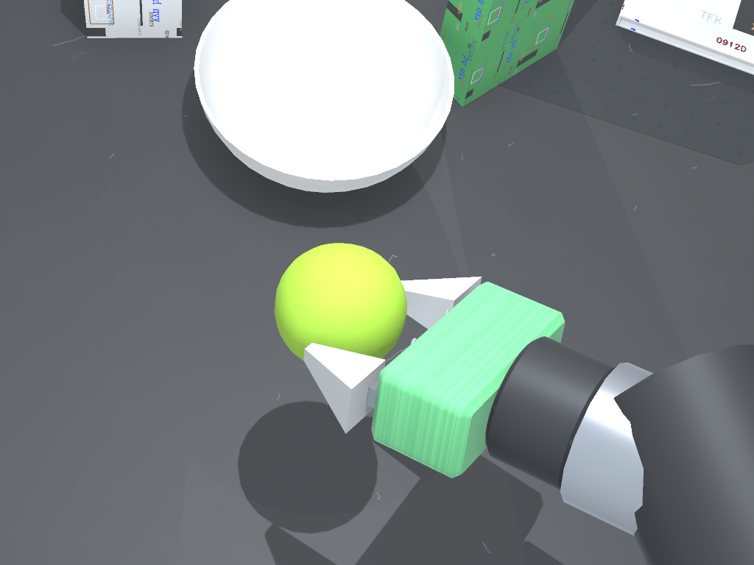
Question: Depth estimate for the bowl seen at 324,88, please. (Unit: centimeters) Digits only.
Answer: 100.8

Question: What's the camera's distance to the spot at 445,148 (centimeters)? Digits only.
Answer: 100.0

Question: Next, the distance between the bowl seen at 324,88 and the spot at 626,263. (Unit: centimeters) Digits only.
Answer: 25.2

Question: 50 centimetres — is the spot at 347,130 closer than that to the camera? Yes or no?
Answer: no

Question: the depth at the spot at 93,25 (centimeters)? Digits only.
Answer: 99.8

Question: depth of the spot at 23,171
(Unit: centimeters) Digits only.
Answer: 94.7

